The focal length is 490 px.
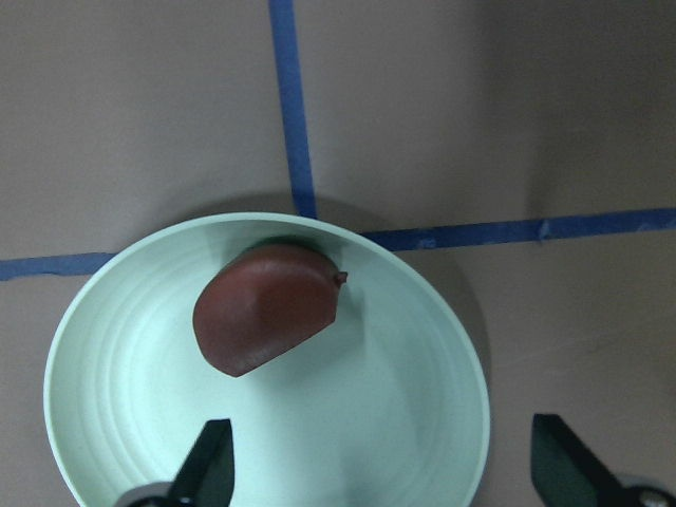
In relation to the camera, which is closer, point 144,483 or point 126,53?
point 126,53

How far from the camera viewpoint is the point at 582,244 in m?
0.22

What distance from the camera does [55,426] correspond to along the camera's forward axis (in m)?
0.22

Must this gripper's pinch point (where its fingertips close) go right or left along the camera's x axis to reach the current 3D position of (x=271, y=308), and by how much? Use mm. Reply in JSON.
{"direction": "left", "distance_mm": 39}

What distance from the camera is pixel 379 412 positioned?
0.24 m

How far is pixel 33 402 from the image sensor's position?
25.0 centimetres

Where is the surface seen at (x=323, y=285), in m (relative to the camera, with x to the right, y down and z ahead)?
(-0.007, 0.012, 0.192)

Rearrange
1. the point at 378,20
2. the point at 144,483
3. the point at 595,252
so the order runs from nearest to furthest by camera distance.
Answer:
the point at 378,20
the point at 595,252
the point at 144,483

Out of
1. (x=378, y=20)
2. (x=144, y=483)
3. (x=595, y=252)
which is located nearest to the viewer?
(x=378, y=20)

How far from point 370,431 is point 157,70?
19.3cm

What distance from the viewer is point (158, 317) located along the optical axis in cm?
22.9

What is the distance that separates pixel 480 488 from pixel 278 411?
4.44 inches

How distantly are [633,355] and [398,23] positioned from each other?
187mm

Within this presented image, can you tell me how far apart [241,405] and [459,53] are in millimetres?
190

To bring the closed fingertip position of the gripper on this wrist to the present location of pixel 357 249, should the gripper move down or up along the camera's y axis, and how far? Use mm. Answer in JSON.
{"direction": "up", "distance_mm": 60}

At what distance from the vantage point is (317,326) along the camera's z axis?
0.19 m

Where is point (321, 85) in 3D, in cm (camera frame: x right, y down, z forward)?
(-0.8, -7.3, 20.9)

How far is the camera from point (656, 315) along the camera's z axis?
229 mm

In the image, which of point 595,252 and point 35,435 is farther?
point 35,435

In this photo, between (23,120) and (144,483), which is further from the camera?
(144,483)

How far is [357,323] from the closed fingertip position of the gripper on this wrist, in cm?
7.2

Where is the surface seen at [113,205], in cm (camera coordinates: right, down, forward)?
(-10.4, -2.3, 22.3)

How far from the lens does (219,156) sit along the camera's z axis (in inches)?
8.54

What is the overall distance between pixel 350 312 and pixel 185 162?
0.10 meters

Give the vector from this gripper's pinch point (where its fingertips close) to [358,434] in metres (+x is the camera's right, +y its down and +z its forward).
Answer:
(-0.004, 0.031, 0.083)

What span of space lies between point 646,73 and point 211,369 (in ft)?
0.77

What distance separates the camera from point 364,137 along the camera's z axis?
0.699 ft
